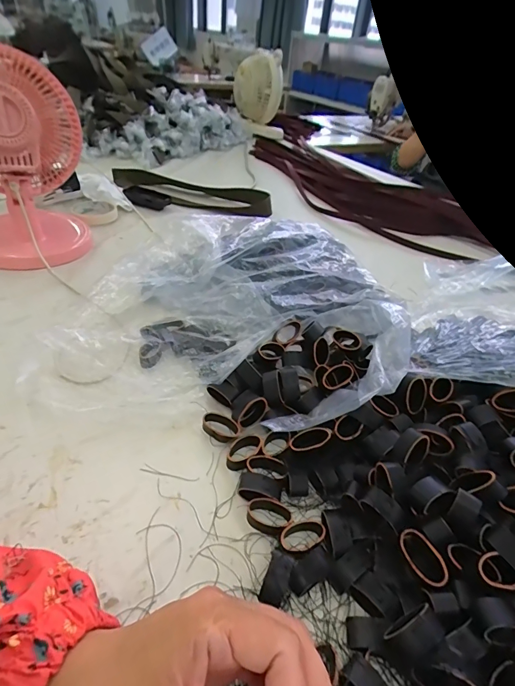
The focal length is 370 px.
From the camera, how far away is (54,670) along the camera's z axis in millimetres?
172

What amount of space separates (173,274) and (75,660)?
0.43 m

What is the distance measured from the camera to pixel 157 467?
14.30 inches

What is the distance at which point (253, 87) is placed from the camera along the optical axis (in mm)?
1255

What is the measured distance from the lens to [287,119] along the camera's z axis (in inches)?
58.63

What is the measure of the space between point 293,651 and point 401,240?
2.653ft

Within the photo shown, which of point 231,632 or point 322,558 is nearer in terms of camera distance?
point 231,632

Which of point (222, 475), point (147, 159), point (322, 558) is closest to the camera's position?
point (322, 558)

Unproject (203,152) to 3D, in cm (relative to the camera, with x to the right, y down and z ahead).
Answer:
(-17.5, -61.8, 121.3)

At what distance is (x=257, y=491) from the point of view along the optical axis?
0.33 meters

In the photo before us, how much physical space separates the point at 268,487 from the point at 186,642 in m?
0.17

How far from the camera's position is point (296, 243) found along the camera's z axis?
62.7 centimetres

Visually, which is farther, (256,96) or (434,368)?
(256,96)

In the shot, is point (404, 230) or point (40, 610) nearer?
point (40, 610)

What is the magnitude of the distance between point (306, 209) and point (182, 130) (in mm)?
564

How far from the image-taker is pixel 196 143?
46.63 inches

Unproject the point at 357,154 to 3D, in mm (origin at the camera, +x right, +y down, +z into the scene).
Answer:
(420, -788, 1562)

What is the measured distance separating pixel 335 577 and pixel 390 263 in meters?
0.59

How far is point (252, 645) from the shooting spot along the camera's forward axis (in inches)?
6.59

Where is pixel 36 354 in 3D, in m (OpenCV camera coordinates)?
(-0.247, 0.013, 0.416)

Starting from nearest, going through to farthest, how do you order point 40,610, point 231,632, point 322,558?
point 231,632 < point 40,610 < point 322,558

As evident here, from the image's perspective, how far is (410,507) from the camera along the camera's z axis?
0.31 metres

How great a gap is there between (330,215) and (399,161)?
67.9 cm
